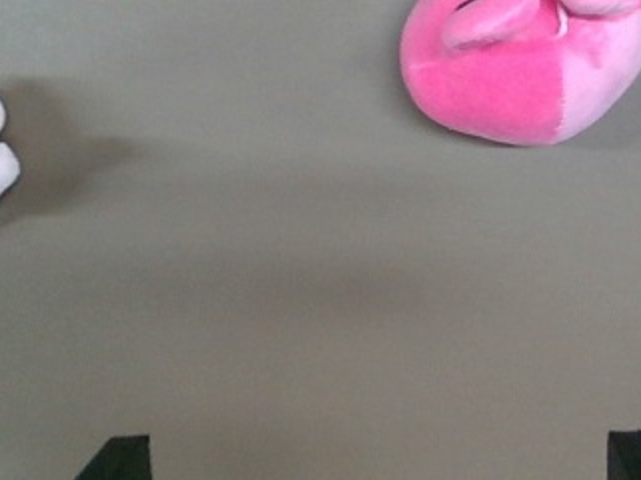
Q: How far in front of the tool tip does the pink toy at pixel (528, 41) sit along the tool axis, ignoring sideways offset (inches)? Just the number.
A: 14
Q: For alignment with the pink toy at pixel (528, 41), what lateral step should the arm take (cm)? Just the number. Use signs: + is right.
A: 8
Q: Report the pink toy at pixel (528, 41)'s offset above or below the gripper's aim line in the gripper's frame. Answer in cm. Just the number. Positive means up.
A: 10
